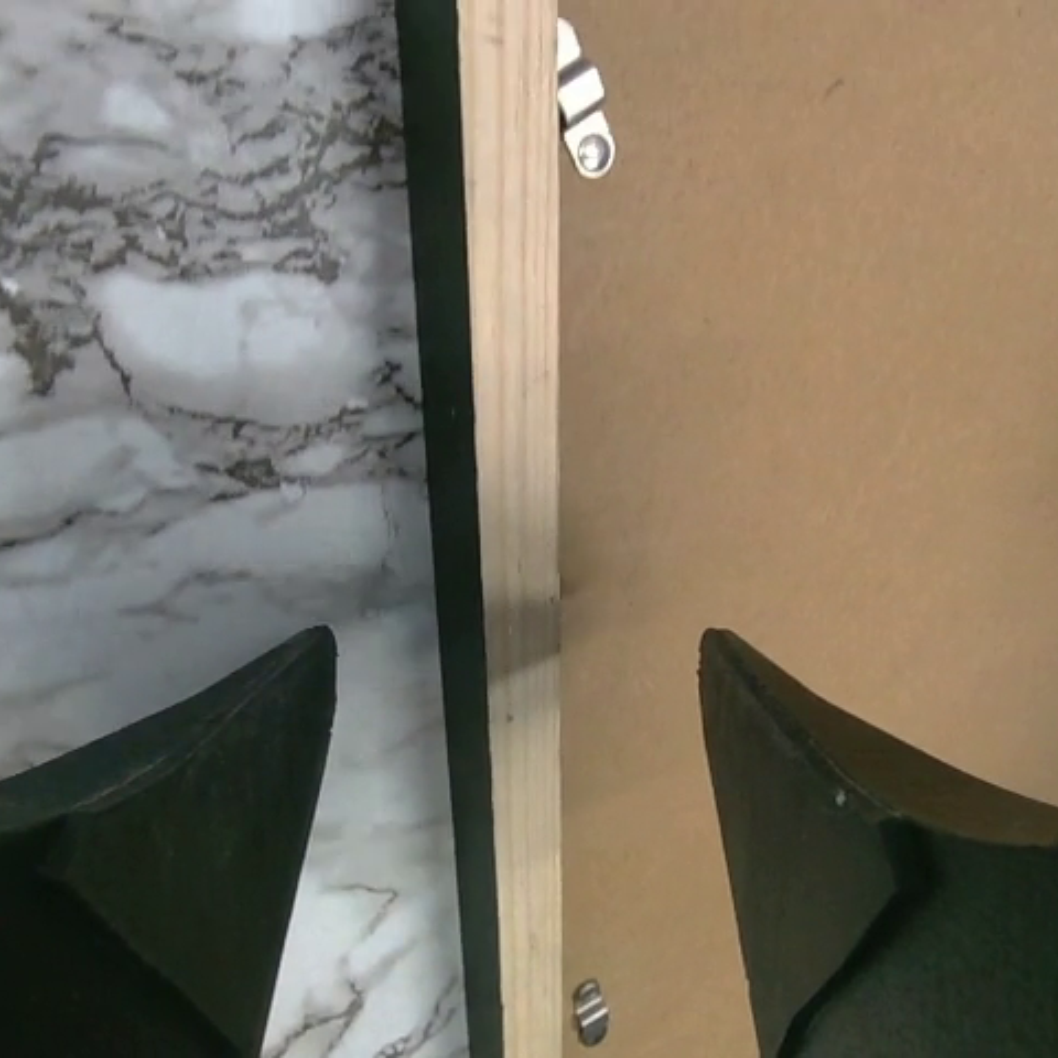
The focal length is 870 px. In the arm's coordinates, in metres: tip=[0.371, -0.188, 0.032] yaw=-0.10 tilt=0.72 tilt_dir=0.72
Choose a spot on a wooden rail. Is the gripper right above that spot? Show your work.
Wooden rail: at (510, 331)
Where the gripper would land: (504, 642)
Error right in the image: about 0.002 m
Error up in the image: about 0.053 m
Image right, in the arm's axes = (cos(yaw), sin(yaw)) = (cos(-0.10), sin(-0.10)) = (0.995, -0.100)
Image up, in the arm's axes = (-sin(yaw), cos(yaw)) = (0.100, 0.995)
Move = error right * image right + error up * image up = 0.002 * (0.995, -0.100) + 0.053 * (0.100, 0.995) = (0.007, 0.053) m
New position = tip + move = (0.371, -0.188) + (0.007, 0.053) = (0.378, -0.135) m
Length of the move = sqrt(0.007^2 + 0.053^2) = 0.053 m
Lined up (within 0.02 m)? 0.053 >= 0.02, so no
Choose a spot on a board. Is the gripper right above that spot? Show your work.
Board: at (898, 397)
Where the gripper would land: (504, 642)
Error right in the image: about 0.111 m
Error up in the image: about 0.030 m
Image right, in the arm's axes = (cos(yaw), sin(yaw)) = (cos(-0.10), sin(-0.10)) = (0.995, -0.100)
Image up, in the arm's axes = (-sin(yaw), cos(yaw)) = (0.100, 0.995)
Move = error right * image right + error up * image up = 0.111 * (0.995, -0.100) + 0.030 * (0.100, 0.995) = (0.113, 0.019) m
New position = tip + move = (0.371, -0.188) + (0.113, 0.019) = (0.484, -0.169) m
Length of the move = sqrt(0.113^2 + 0.019^2) = 0.115 m
Lined up (within 0.02 m)? 0.115 >= 0.02, so no
